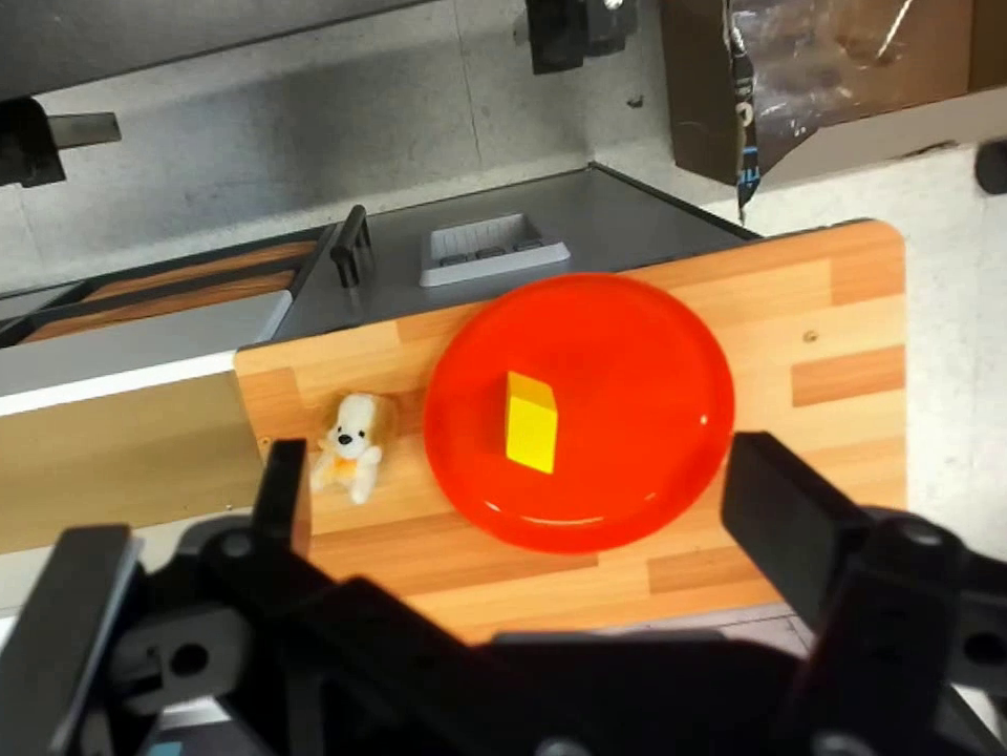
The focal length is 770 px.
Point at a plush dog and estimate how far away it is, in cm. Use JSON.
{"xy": [357, 431], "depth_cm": 45.8}
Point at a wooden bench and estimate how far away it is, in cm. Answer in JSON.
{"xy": [853, 316], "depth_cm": 44.0}
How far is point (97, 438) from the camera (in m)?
0.60
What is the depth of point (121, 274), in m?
1.04
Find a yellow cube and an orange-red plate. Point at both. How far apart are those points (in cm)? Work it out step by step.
Yellow cube: at (531, 433), depth ≈ 43.2 cm
Orange-red plate: at (643, 410), depth ≈ 46.6 cm
Difference across the image ≈ 7.5 cm
Depth difference = 46.6 - 43.2 = 3.4 cm
Straight-line distance = √(difference across the image² + depth difference²) = √(7.5² + 3.4²) = 8.2 cm
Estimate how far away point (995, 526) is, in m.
1.12
